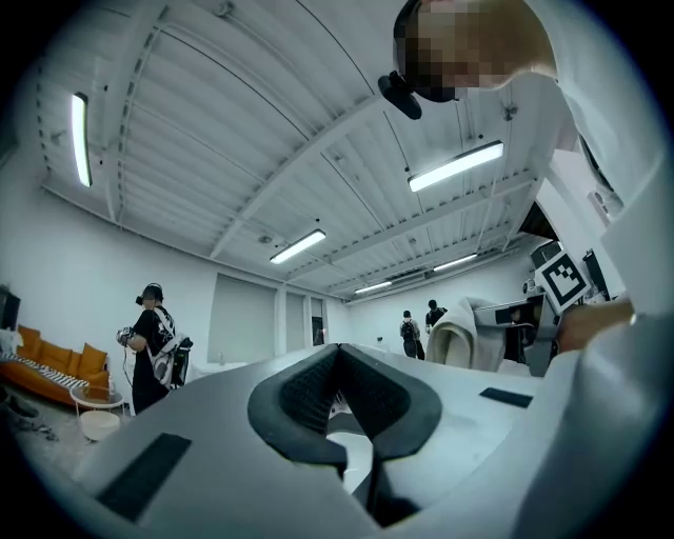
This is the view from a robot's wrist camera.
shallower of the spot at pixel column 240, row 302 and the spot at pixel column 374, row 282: The spot at pixel column 240, row 302
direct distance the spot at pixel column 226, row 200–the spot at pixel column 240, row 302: 7.6 ft
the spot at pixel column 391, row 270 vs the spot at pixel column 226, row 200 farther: The spot at pixel column 391, row 270
